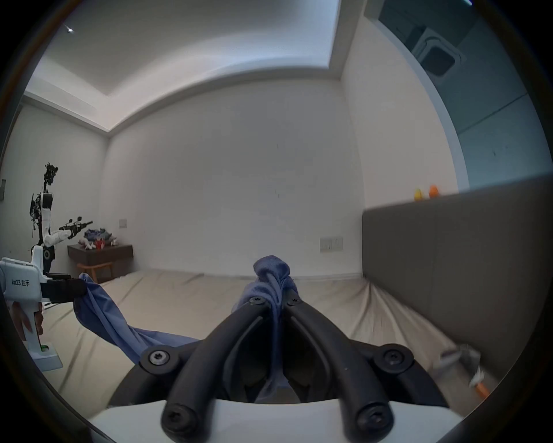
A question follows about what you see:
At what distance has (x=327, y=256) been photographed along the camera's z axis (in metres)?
1.158

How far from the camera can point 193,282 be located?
1.038m

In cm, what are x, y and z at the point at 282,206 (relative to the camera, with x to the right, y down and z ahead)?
(4.7, -11.1, 118.7)

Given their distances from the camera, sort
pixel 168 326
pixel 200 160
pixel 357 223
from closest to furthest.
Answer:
pixel 168 326 → pixel 357 223 → pixel 200 160

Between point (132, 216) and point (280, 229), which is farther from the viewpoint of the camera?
point (132, 216)

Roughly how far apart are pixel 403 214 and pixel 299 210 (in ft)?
2.343

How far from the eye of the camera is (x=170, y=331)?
46.3 cm

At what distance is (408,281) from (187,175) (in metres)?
1.666

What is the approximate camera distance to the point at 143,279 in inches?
37.87

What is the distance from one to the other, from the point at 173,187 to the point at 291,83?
1.465 metres

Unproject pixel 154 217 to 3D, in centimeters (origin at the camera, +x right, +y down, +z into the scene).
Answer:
(-115.7, -4.6, 127.8)

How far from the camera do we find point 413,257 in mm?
518

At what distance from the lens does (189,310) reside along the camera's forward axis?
660 mm

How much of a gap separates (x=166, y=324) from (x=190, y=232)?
2.796ft

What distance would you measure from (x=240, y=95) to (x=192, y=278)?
1660 millimetres

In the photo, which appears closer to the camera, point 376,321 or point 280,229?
point 376,321

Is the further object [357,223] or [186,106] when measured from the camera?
[186,106]

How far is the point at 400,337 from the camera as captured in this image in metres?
0.359

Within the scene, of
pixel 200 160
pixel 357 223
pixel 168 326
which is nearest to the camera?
pixel 168 326

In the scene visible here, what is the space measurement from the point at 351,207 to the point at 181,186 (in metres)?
1.406

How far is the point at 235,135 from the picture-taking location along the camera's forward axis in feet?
3.993

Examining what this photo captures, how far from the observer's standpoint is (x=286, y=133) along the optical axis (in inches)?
46.80

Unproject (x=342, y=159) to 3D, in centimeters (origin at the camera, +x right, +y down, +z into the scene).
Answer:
(51.4, -48.4, 115.0)
